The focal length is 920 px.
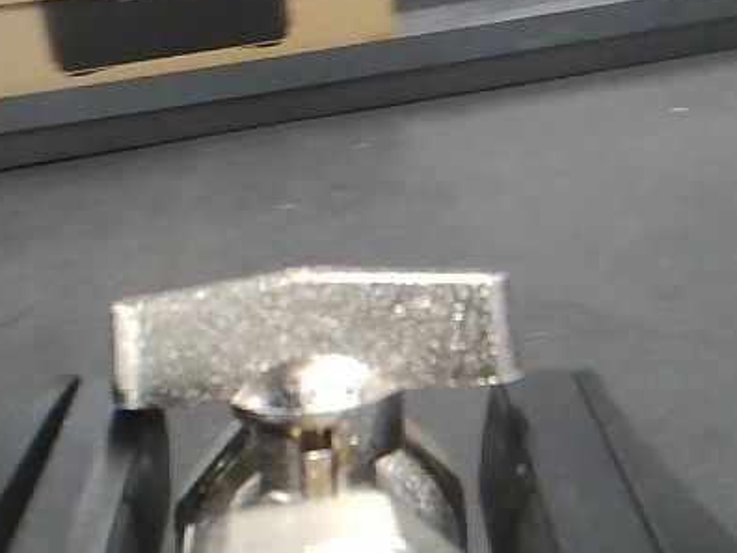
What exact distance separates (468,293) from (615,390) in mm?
532

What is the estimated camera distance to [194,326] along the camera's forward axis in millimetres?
112

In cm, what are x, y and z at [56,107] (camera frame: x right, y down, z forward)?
(-31.2, -16.8, 89.5)

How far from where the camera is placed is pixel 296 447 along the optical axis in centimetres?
9.7

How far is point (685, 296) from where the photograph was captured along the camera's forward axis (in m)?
0.69

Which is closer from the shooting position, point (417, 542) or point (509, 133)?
point (417, 542)

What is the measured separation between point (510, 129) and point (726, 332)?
346 millimetres

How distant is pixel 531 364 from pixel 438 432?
0.346 feet

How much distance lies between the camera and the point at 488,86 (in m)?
1.00

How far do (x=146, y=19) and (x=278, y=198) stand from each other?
23.6 cm

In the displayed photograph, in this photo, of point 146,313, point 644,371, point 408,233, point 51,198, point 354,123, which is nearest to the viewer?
point 146,313

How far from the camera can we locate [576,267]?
28.95 inches

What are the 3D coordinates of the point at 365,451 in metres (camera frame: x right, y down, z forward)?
(0.000, 0.018, 0.100)

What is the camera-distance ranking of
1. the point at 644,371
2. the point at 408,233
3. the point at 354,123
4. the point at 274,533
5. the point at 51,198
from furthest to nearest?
1. the point at 354,123
2. the point at 51,198
3. the point at 408,233
4. the point at 644,371
5. the point at 274,533

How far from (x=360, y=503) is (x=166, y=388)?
0.03 m

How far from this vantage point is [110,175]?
911 millimetres

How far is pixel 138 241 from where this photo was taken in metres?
0.81

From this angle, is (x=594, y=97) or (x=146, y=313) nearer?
(x=146, y=313)

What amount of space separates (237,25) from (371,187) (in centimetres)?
23.0

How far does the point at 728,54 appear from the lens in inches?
41.12

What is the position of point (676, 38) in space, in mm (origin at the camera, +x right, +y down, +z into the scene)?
(338, -262, 1020)

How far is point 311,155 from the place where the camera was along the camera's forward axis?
3.005 feet

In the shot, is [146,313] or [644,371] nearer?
[146,313]
